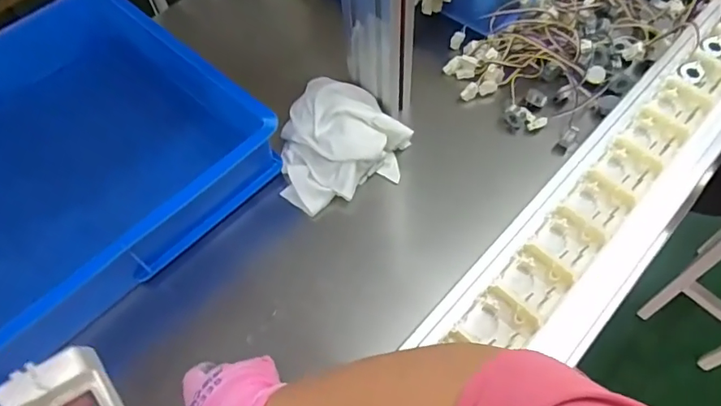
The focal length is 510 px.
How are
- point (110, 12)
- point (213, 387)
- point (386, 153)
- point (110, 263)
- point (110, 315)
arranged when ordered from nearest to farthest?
point (213, 387)
point (110, 263)
point (110, 315)
point (386, 153)
point (110, 12)

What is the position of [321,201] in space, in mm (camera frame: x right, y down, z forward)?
(-47, -1, 612)

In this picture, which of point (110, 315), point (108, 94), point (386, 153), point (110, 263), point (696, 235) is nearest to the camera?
point (110, 263)

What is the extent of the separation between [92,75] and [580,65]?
0.711 metres

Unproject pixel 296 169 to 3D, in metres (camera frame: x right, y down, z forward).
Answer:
(-0.079, -0.042, 0.628)

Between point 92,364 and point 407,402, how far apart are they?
0.212m

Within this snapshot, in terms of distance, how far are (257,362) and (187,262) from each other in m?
0.215

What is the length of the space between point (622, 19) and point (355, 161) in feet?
1.525

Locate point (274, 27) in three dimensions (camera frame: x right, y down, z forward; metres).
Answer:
(-0.155, -0.318, 0.917)

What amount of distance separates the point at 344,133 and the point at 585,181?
0.284 metres

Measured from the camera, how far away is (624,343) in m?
1.297

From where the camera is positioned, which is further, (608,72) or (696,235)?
(696,235)

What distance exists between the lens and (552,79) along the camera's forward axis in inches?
27.77

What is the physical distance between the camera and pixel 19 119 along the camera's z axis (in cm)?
76.3

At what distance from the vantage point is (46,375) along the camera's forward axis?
12.38 inches

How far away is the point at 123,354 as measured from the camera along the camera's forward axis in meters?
0.577

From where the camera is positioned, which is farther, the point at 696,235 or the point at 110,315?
the point at 696,235

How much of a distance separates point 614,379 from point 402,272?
0.764m

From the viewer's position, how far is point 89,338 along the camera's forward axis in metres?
0.551

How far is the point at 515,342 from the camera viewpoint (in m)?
0.402

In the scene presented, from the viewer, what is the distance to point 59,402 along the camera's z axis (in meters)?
0.352

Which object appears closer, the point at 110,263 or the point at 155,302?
the point at 110,263

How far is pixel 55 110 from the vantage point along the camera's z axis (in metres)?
0.788
